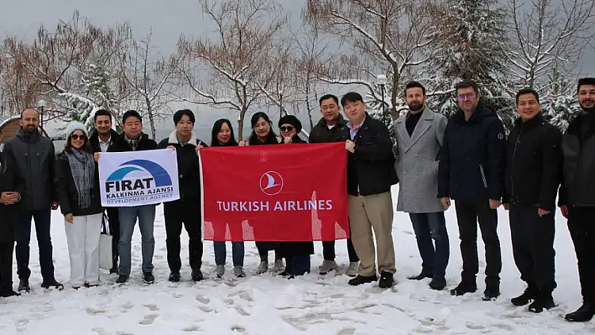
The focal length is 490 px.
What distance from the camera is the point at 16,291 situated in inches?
237

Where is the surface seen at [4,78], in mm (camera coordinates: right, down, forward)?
(-14819, -4514, 23870)

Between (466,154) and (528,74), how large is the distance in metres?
13.3

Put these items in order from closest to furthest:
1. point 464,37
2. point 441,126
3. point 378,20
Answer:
point 441,126 < point 378,20 < point 464,37

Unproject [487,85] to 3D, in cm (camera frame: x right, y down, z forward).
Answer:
(918, -401, 2398)

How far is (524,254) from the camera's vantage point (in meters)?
5.09

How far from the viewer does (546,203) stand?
469 centimetres

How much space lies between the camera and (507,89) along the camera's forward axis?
19.8 meters

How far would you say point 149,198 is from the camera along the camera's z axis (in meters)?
6.19

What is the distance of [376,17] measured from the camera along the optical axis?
19.8m

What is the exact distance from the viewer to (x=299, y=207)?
626 cm

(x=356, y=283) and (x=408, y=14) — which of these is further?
(x=408, y=14)

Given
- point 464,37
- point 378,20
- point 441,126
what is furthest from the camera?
point 464,37

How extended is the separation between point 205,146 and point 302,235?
171 cm

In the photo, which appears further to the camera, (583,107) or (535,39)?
(535,39)

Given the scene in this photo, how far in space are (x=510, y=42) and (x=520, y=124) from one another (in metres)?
17.7

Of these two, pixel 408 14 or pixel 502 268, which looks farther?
pixel 408 14

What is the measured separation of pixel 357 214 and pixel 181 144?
242 cm

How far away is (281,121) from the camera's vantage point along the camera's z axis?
6535 millimetres

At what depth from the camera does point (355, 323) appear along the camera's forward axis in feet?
15.3

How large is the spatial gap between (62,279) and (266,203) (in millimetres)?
3093

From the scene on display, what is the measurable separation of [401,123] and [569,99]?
89.2 feet

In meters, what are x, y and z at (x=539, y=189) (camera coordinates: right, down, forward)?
(2.32, 0.21, 4.84)
